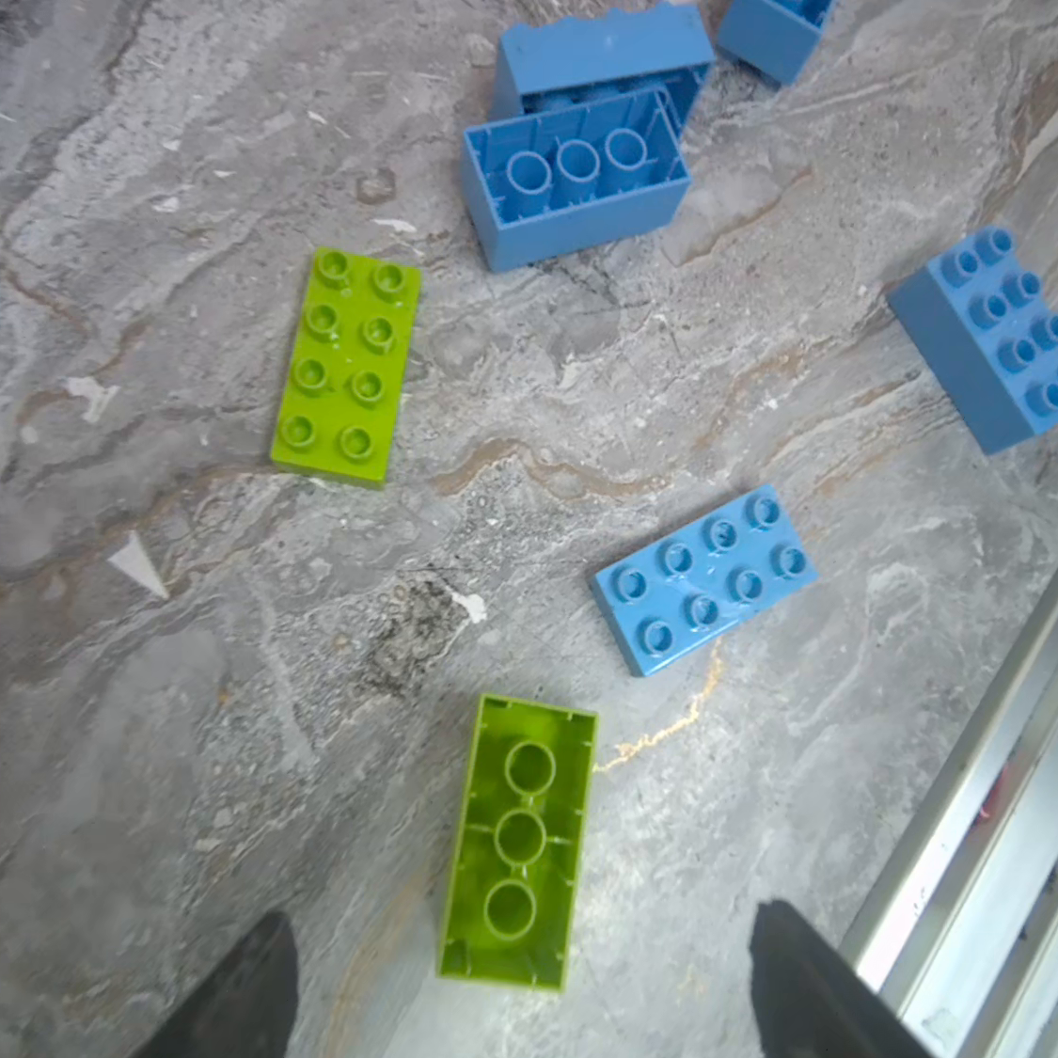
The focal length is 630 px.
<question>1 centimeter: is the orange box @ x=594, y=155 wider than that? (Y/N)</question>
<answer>Not in this picture.</answer>
<question>Locate any legos with one point.</question>
<answer>x=349, y=366</answer>
